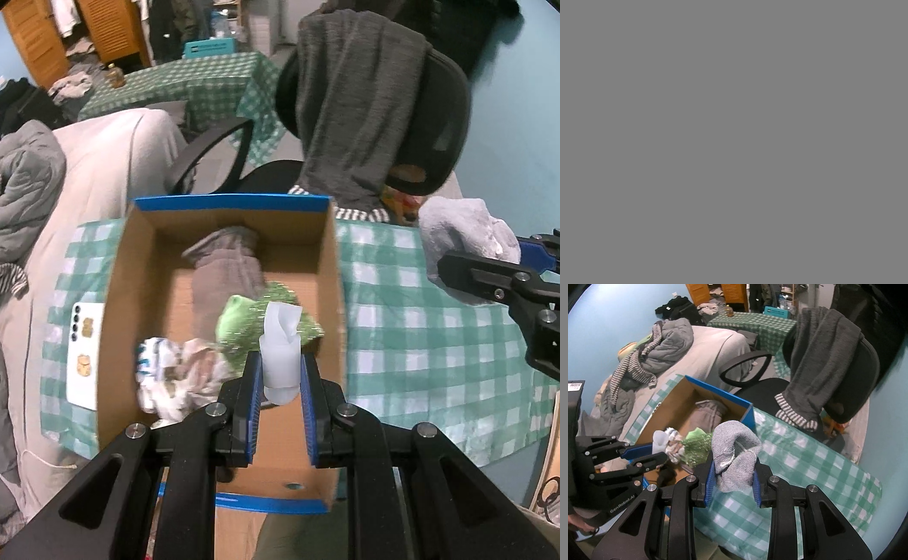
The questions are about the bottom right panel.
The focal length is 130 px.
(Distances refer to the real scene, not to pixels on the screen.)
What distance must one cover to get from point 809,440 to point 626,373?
4.385 feet

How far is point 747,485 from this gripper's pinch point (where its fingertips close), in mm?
38

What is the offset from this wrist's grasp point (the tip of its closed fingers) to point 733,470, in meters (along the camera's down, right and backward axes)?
(0.000, 0.000, 0.035)

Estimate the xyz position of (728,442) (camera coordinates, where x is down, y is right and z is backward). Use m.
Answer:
(0.015, -0.003, -0.098)

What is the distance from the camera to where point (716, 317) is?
1459 mm

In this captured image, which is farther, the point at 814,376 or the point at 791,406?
the point at 791,406

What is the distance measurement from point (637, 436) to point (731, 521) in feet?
1.546

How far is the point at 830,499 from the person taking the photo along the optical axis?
0.759 ft

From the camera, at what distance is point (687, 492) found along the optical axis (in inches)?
2.53

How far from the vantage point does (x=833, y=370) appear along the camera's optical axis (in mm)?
356

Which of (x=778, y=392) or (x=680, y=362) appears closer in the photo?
(x=778, y=392)

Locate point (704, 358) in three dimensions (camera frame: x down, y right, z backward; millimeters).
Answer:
(-496, -216, -925)

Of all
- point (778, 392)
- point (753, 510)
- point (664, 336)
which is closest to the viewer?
point (753, 510)

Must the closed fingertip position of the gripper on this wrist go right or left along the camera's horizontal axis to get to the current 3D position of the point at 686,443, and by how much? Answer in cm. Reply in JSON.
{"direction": "left", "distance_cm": 10.9}

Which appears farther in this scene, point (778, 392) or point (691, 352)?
point (691, 352)

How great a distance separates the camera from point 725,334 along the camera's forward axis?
1026mm

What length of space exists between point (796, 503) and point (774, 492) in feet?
0.056

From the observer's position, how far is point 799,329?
39.4cm

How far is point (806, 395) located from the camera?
0.532 meters

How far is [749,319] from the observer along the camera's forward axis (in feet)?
4.112

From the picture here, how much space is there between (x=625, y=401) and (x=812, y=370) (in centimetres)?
133.1

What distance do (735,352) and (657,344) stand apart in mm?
717

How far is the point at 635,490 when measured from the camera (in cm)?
8.5

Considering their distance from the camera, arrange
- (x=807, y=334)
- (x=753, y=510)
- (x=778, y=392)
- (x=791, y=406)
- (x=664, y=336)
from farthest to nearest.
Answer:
(x=664, y=336) → (x=778, y=392) → (x=791, y=406) → (x=807, y=334) → (x=753, y=510)

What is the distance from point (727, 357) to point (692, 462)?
0.948m

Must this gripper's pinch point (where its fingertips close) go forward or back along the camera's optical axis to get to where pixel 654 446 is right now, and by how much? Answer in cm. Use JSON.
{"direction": "forward", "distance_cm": 2.7}

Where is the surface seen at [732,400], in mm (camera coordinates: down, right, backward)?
(-49, -1, -296)
